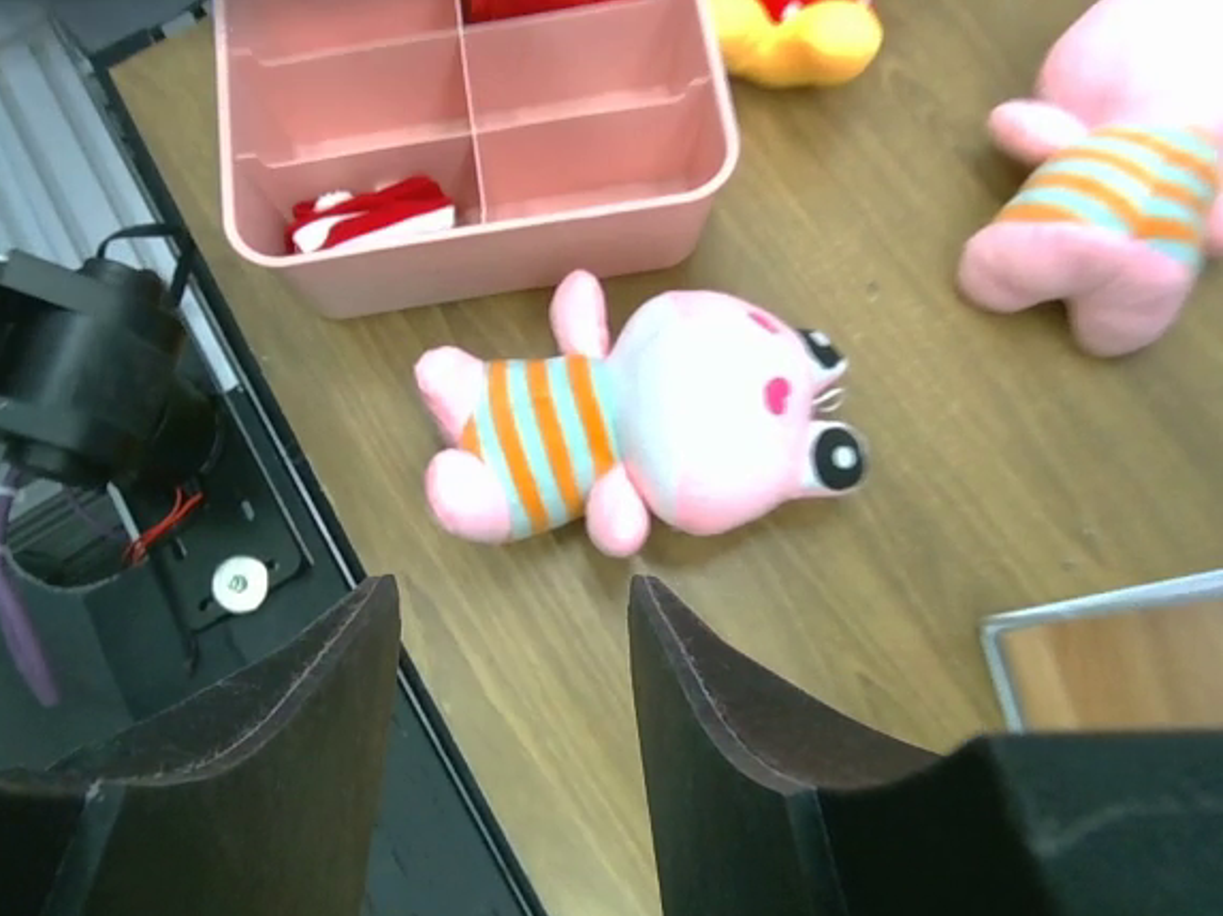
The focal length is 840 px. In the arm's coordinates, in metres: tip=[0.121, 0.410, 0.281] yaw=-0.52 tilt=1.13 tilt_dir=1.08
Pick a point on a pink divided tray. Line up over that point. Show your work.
Pink divided tray: at (575, 131)
Where the gripper would land: (574, 670)
Error right in the picture ~ 0.008 m
Error up in the picture ~ 0.255 m
Picture right, in the arm's axes = (cos(yaw), sin(yaw)) = (cos(-0.52), sin(-0.52)) = (0.868, -0.497)
Picture up, in the arm's axes = (-sin(yaw), cos(yaw)) = (0.497, 0.868)
Move = error right * picture right + error up * picture up = 0.008 * (0.868, -0.497) + 0.255 * (0.497, 0.868) = (0.134, 0.217) m
New position = tip + move = (0.121, 0.410) + (0.134, 0.217) = (0.255, 0.627) m
Distance to move = sqrt(0.134**2 + 0.217**2) = 0.255 m
Lined up already (within 0.02 m)? 0.255 >= 0.02, so no
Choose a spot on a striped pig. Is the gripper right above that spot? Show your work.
Striped pig: at (684, 423)
Where the gripper would land: (574, 670)
Error right in the picture ~ 0.050 m
Error up in the picture ~ 0.093 m
Picture right, in the arm's axes = (cos(yaw), sin(yaw)) = (cos(-0.52), sin(-0.52)) = (0.868, -0.497)
Picture up, in the arm's axes = (-sin(yaw), cos(yaw)) = (0.497, 0.868)
Move = error right * picture right + error up * picture up = 0.050 * (0.868, -0.497) + 0.093 * (0.497, 0.868) = (0.090, 0.056) m
New position = tip + move = (0.121, 0.410) + (0.090, 0.056) = (0.211, 0.466) m
Distance to move = sqrt(0.090**2 + 0.056**2) = 0.106 m
Lined up (within 0.02 m)? 0.106 >= 0.02, so no
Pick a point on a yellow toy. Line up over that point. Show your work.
Yellow toy: at (792, 28)
Where the gripper would land: (574, 670)
Error right in the picture ~ 0.118 m
Error up in the picture ~ 0.309 m
Picture right, in the arm's axes = (cos(yaw), sin(yaw)) = (cos(-0.52), sin(-0.52)) = (0.868, -0.497)
Picture up, in the arm's axes = (-sin(yaw), cos(yaw)) = (0.497, 0.868)
Move = error right * picture right + error up * picture up = 0.118 * (0.868, -0.497) + 0.309 * (0.497, 0.868) = (0.256, 0.210) m
New position = tip + move = (0.121, 0.410) + (0.256, 0.210) = (0.377, 0.620) m
Distance to move = sqrt(0.256**2 + 0.210**2) = 0.331 m
Lined up already (within 0.02 m)? 0.331 >= 0.02, so no
